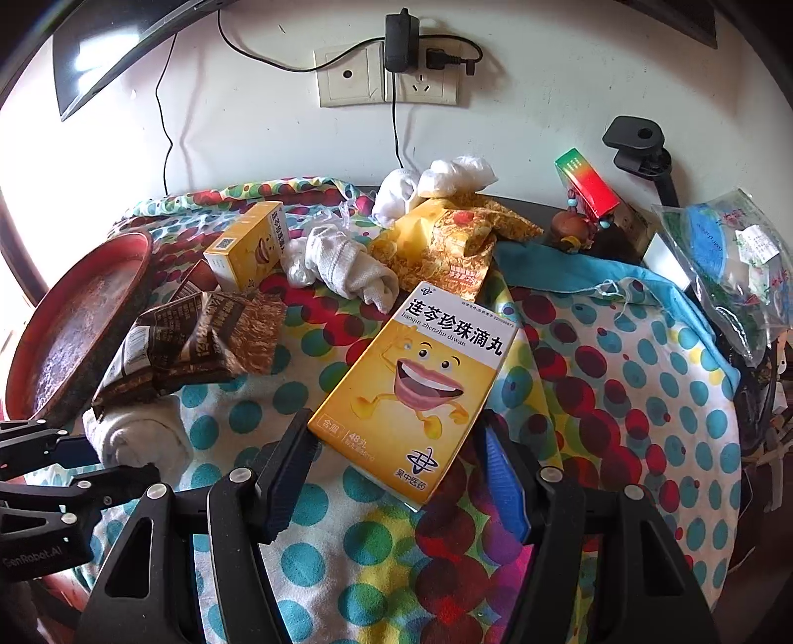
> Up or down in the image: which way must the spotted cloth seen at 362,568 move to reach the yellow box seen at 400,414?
up
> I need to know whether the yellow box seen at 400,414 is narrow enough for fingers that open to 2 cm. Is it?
No
